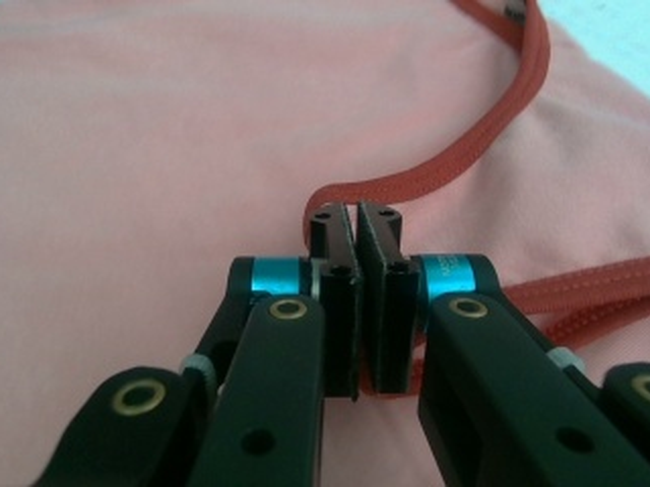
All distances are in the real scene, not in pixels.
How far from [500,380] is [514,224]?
0.087 meters

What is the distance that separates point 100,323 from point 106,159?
62 millimetres

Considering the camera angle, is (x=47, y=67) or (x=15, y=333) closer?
(x=15, y=333)

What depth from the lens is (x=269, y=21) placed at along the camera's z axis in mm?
193

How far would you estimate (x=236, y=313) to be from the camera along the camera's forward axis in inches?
3.16

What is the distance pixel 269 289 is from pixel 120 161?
0.095 metres

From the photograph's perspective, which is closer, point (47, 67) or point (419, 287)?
point (419, 287)

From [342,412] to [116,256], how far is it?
0.263 feet

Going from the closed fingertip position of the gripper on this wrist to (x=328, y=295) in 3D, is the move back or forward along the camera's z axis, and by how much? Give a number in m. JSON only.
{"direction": "back", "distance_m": 0.030}

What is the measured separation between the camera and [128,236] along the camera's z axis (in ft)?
0.437

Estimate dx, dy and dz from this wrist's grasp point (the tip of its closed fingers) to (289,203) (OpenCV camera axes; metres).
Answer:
(-0.015, -0.021, 0.025)

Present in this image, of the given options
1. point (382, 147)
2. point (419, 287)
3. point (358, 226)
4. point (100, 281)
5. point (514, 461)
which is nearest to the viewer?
point (514, 461)

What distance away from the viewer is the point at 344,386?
0.286ft

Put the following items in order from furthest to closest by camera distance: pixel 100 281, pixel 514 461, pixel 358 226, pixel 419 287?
1. pixel 100 281
2. pixel 358 226
3. pixel 419 287
4. pixel 514 461

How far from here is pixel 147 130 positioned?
157mm

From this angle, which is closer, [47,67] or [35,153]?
[35,153]

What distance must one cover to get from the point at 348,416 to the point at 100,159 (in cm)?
11.9

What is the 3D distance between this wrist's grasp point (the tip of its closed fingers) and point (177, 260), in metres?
0.050

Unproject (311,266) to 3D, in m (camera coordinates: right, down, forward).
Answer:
(-0.003, 0.005, 0.089)

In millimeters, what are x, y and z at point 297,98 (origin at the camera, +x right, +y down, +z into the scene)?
(-11, -55, 165)

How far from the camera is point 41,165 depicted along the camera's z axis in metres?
0.149

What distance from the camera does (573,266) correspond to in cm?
12.8

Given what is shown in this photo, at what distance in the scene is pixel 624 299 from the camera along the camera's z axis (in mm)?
103

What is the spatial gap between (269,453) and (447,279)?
0.050 meters

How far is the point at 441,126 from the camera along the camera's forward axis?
15.6 cm

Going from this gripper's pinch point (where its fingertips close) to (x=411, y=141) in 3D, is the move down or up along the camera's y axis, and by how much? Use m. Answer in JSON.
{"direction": "up", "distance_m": 0.043}

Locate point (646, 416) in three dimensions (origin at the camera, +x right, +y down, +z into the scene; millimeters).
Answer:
(38, 21, 54)
